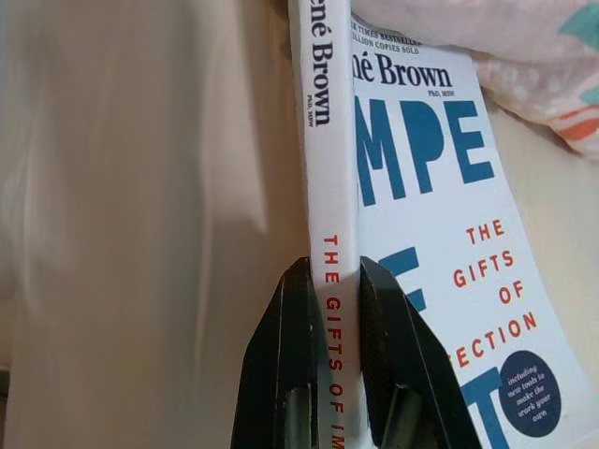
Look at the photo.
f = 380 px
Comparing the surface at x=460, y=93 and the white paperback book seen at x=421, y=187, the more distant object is the surface at x=460, y=93.
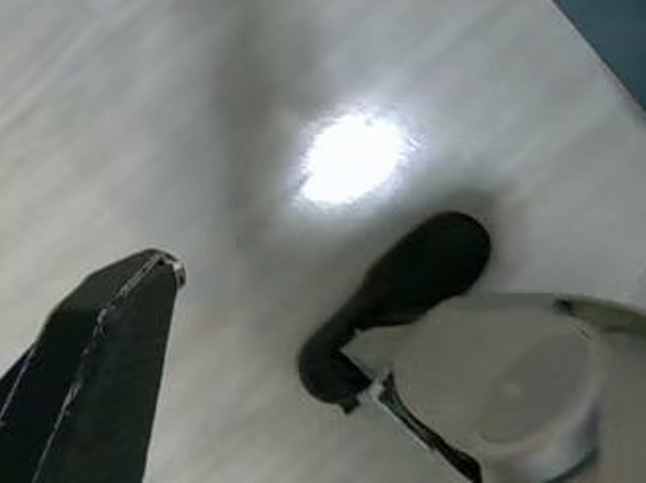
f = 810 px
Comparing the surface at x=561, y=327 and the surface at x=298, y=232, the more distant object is the surface at x=298, y=232.
